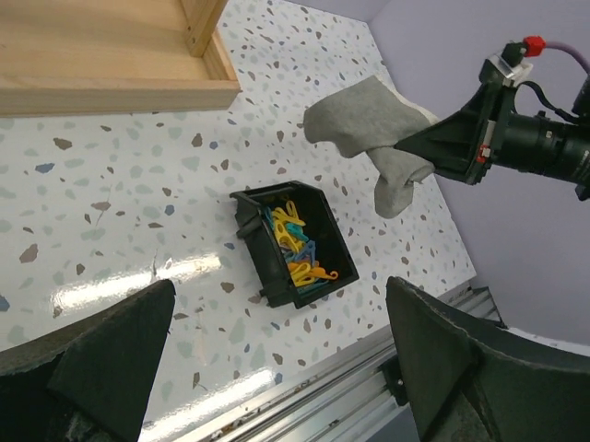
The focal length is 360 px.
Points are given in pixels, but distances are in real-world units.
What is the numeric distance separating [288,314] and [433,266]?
14.87 inches

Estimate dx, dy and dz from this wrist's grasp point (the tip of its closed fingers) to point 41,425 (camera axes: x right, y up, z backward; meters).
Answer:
(-0.043, -0.016, 0.078)

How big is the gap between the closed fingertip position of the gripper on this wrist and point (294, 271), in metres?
0.367

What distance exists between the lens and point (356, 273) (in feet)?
1.687

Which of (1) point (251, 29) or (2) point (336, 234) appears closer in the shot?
(2) point (336, 234)

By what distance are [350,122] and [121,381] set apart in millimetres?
348

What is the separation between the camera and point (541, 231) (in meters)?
0.723

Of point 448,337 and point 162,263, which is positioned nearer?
point 448,337

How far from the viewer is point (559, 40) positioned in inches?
25.70

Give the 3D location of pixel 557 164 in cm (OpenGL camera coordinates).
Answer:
(26.0, 6.0, -36.0)

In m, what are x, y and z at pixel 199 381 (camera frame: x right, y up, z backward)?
(-0.120, -0.188, -0.425)

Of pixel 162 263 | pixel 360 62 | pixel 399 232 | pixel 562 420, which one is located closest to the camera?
pixel 562 420

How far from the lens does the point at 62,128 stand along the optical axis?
434 mm

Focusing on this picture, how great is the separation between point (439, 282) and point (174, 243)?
539 millimetres

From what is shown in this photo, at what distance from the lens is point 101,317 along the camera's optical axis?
10.2 cm

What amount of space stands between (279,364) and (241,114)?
0.397m

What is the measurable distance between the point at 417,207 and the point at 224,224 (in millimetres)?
460

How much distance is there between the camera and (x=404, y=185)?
1.284 ft

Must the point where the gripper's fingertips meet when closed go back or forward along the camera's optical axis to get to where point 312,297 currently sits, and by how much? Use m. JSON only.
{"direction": "forward", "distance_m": 0.312}

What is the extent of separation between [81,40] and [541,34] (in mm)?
783

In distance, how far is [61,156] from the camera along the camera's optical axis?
424 millimetres

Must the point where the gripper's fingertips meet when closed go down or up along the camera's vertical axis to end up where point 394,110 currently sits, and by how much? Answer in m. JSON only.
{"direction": "up", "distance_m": 0.150}

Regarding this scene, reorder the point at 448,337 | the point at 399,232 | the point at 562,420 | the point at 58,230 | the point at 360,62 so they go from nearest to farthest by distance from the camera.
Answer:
the point at 562,420 < the point at 448,337 < the point at 58,230 < the point at 399,232 < the point at 360,62

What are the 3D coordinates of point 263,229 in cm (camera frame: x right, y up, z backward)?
(-4.8, -0.7, -46.4)

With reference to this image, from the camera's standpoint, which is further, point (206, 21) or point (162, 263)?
point (206, 21)

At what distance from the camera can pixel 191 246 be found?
476 millimetres

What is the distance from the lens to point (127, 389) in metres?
0.105
